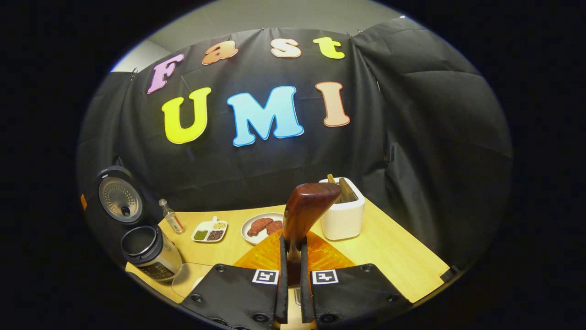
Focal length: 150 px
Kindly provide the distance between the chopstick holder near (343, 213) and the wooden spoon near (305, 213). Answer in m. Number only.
0.332
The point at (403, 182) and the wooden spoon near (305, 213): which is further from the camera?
point at (403, 182)
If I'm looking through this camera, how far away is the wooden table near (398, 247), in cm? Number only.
31.1
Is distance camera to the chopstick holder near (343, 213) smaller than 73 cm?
yes
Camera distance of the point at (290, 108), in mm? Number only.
692
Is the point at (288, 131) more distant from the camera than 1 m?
no
